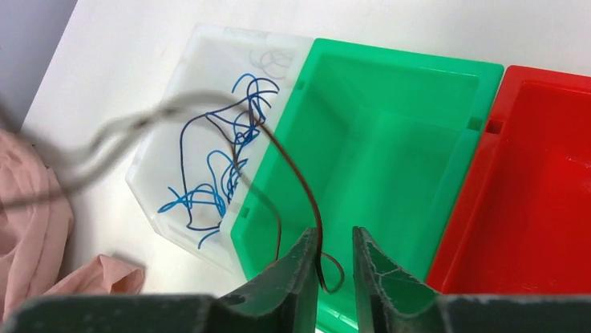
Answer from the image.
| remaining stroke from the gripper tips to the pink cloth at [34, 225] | 11.8 cm |
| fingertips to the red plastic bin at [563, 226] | 15.7 cm |
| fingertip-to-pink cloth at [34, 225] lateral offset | 31.5 cm left |
